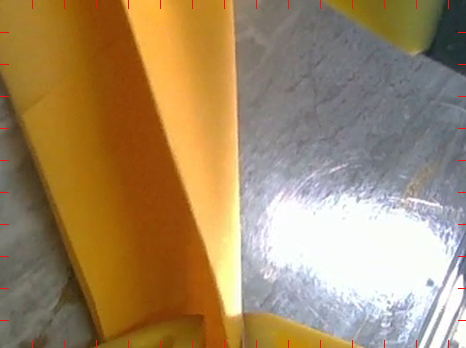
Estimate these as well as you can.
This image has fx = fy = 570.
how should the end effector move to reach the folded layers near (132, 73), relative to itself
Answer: Left: 1.2 centimetres, up: 4.6 centimetres and forward: 0.3 centimetres.
